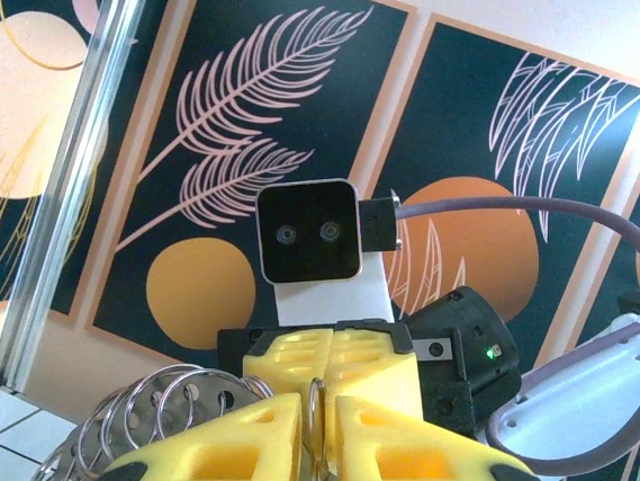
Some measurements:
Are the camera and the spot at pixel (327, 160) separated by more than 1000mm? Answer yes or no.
No.
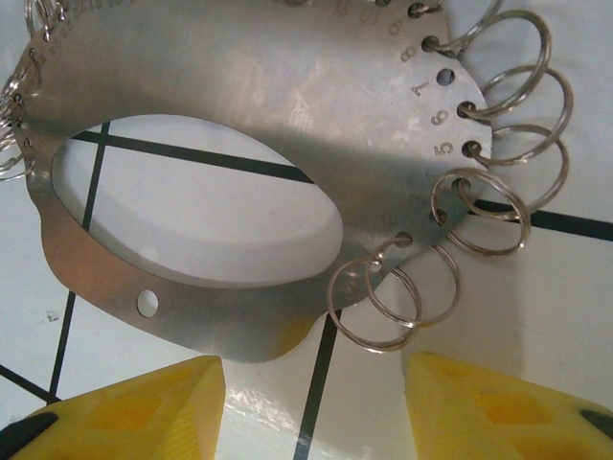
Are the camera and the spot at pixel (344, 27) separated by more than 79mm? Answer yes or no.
Yes.
